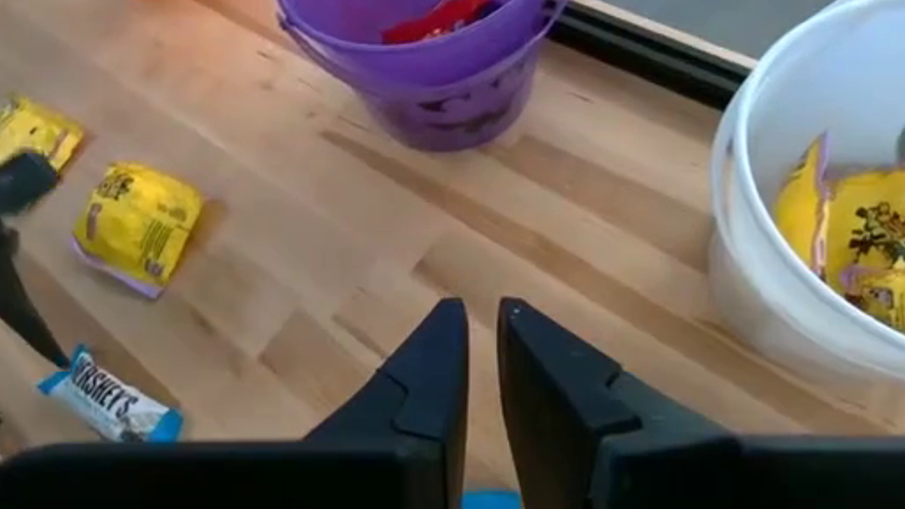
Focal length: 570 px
Prompt: To place the white cup near (846, 208) at the purple cup near (423, 13), which direction across the image would it travel, left or right?
Response: left

Prompt: Look at the white cup near (846, 208). Is the purple cup near (423, 13) farther from the camera than that, or closer?
Response: farther

Prompt: With the purple cup near (423, 13) as the fixed target, is the white cup near (846, 208) moved down or up in the image?
Response: up

